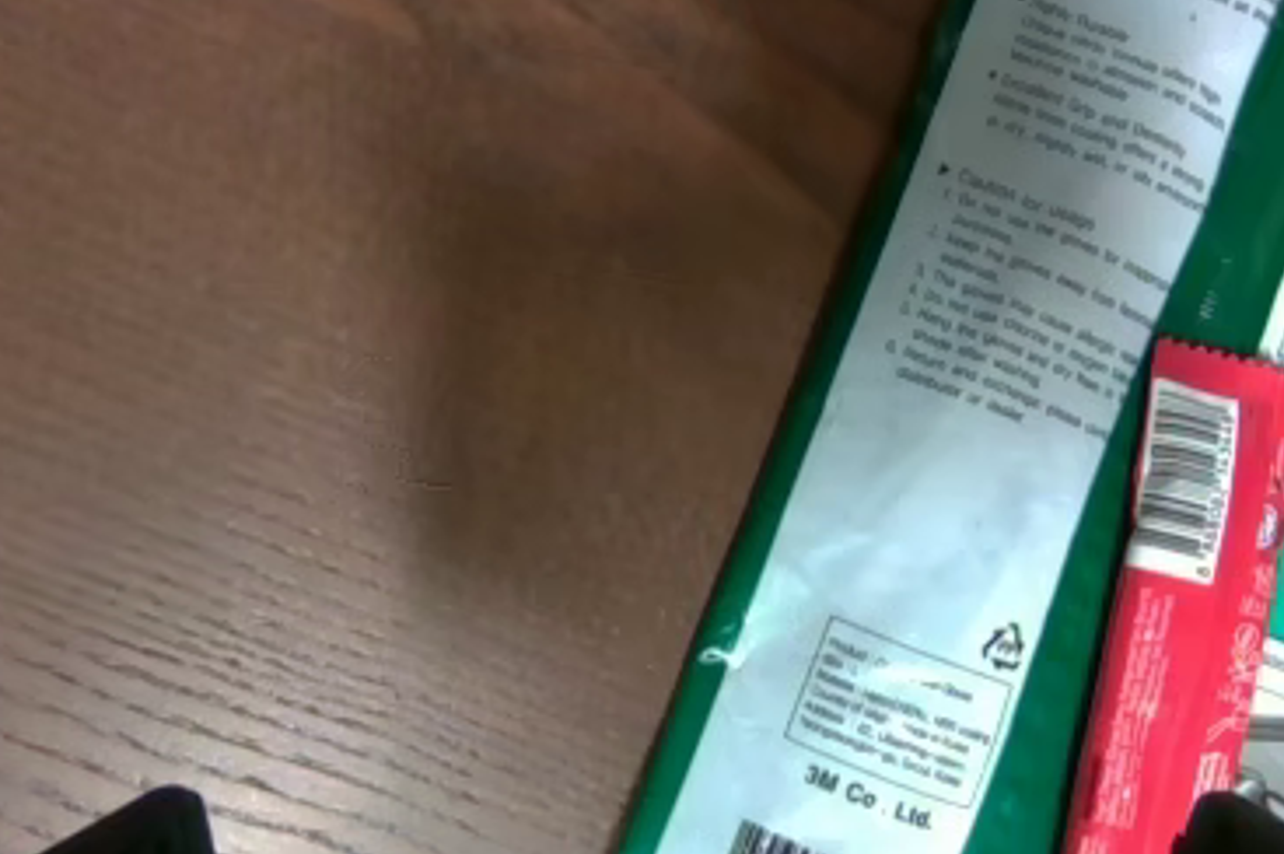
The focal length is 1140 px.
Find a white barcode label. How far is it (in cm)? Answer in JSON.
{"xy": [1191, 418], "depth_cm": 19.5}
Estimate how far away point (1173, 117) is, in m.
0.196
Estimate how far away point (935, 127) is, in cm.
19.5
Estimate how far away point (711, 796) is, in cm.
19.4
